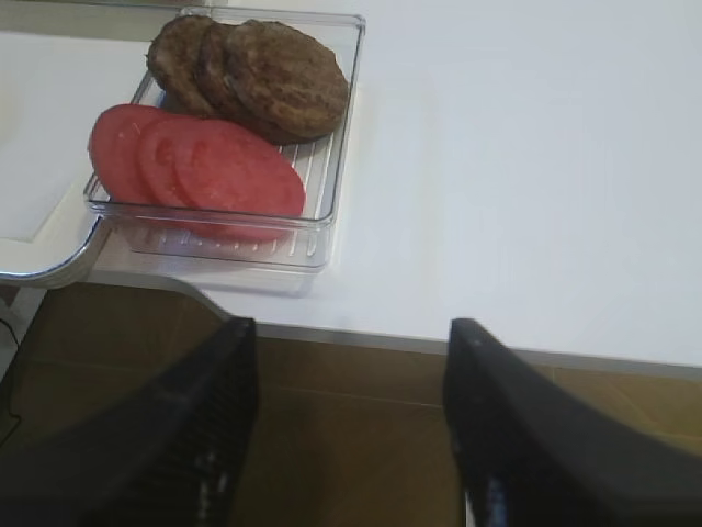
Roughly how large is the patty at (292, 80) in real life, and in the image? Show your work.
Physical size ≈ 8.6 cm
Edge pixels: (226, 49), (346, 106)
Size in the image = √((346 − 226)² + (106 − 49)²) = 133 px
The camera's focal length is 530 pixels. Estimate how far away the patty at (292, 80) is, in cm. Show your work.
Depth = focal length × physical size / size in the image = 530 × 8.6 / 133 = 34.3 cm
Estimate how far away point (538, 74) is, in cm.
42.6
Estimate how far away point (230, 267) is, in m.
0.317
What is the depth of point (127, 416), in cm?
7.5
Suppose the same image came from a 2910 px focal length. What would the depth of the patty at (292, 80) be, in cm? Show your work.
Depth = focal length × physical size / size in the image = 2910 × 8.6 / 133 = 188.2 cm
